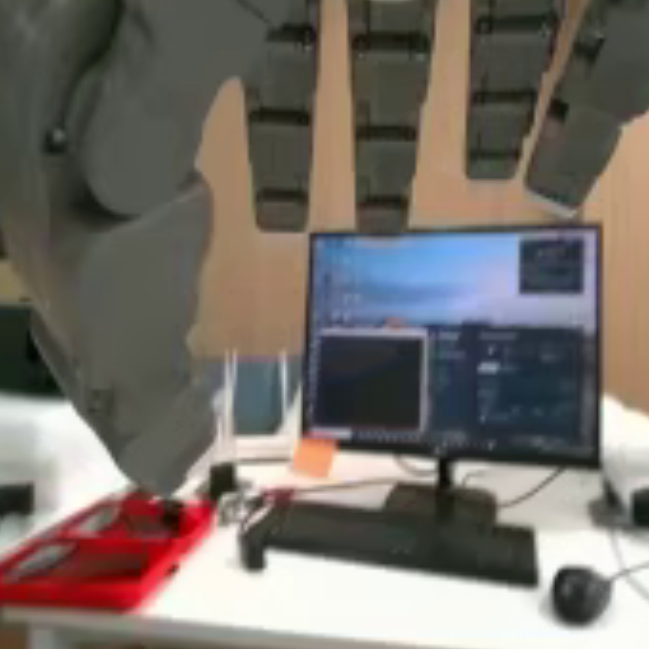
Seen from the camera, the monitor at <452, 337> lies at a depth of 38 in.
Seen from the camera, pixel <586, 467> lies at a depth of 34 in.
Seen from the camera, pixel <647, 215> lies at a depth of 87 in.
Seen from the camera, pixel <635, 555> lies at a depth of 30 in.
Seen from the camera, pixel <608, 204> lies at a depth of 88 in.
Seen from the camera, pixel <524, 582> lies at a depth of 27 in.
